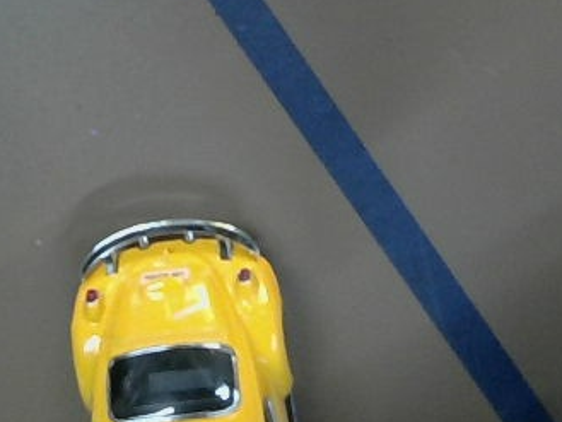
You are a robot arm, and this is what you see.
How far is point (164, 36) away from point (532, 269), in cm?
The estimated distance from point (532, 269) to point (164, 36) is 10.0 cm.
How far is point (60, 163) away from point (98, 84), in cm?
The estimated distance from point (98, 84) to point (60, 163) is 2.1 cm.
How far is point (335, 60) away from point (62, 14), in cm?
The estimated distance from point (62, 14) to point (335, 60) is 6.3 cm.
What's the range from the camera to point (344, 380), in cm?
The distance from the camera to point (344, 380) is 19.6 cm.
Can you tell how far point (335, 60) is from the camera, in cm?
The distance between the lens and point (335, 60) is 17.9 cm.
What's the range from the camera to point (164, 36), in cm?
In this image, the depth of point (164, 36) is roughly 17.6 cm.
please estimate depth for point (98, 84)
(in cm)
In this image, the depth of point (98, 84) is roughly 17.9 cm.
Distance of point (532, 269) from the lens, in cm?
The distance between the lens and point (532, 269) is 19.1 cm.
